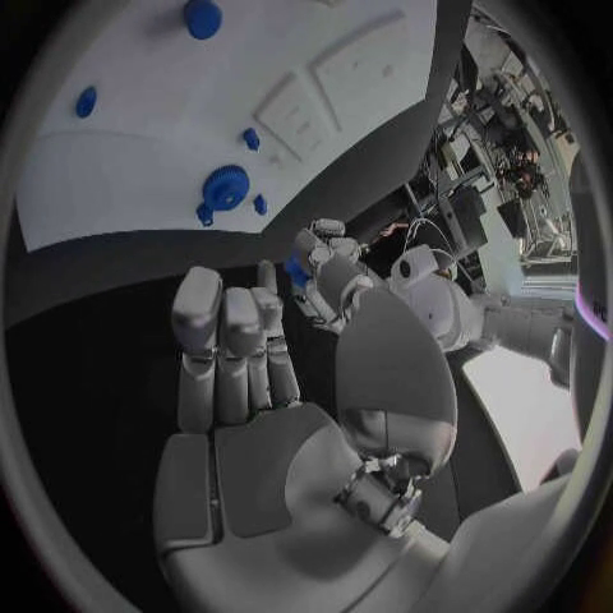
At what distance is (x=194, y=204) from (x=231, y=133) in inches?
3.68

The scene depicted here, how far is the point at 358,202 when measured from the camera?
1.725 feet

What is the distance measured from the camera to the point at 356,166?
31.2cm

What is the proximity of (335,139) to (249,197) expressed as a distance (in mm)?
147

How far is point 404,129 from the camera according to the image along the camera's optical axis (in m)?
0.234

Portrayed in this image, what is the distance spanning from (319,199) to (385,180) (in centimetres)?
24.5

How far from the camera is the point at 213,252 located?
33.2 cm

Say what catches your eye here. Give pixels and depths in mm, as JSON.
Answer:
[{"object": "toothed blue wheel", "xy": [225, 188], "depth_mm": 176}]

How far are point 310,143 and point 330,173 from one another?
0.117m

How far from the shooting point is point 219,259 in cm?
37.8

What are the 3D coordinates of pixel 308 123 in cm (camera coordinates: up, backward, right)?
(17.1, -15.8, 0.8)

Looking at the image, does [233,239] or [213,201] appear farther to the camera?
[233,239]

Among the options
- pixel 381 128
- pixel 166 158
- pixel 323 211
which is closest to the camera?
pixel 166 158

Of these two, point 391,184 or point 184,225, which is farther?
point 391,184

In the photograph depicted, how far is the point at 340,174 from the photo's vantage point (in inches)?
12.39

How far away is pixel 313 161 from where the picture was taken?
0.236 metres

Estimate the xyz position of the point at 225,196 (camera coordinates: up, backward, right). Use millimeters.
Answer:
(107, -181, -92)

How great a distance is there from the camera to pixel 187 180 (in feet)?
0.481
